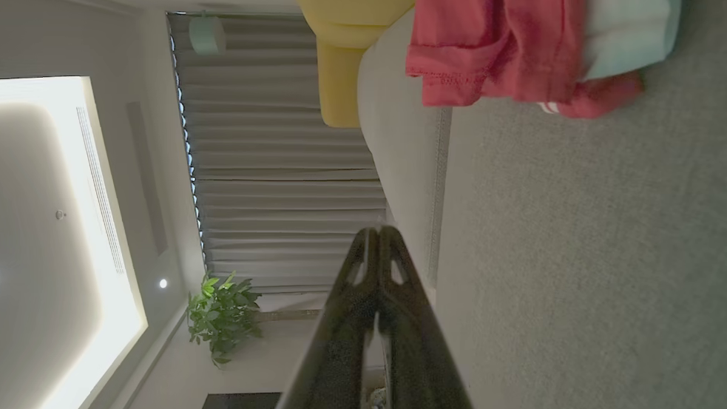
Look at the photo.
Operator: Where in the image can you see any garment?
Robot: column 492, row 18
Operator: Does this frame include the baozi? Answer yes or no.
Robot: No.
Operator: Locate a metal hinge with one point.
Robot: I can't see the metal hinge here.
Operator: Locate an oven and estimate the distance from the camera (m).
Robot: No oven in view, so I can't say.
